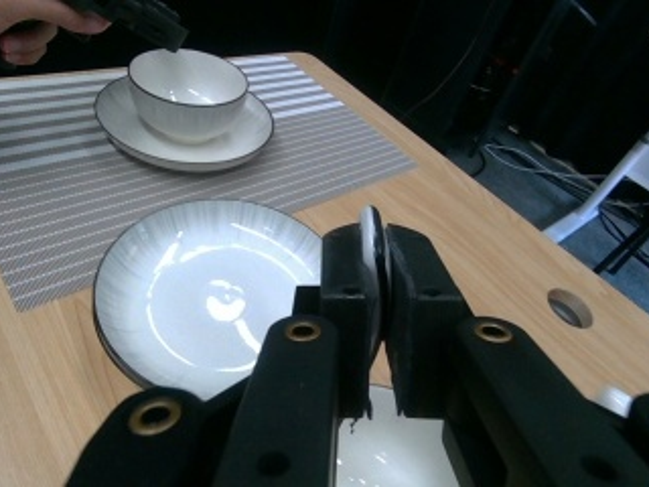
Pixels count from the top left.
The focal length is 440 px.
The spot at (560, 191) sits one hundred ninety-one centimetres from the camera.
Between the spot at (376, 90) and the spot at (226, 136), the lens is nearest to the spot at (226, 136).
The camera depth at the spot at (639, 297) is one hundred fifty-two centimetres.
Along the camera's viewing axis, the spot at (211, 362) is thirty centimetres out.
Measured point to point, the spot at (560, 191) and the spot at (534, 29) are sixty-eight centimetres apart.
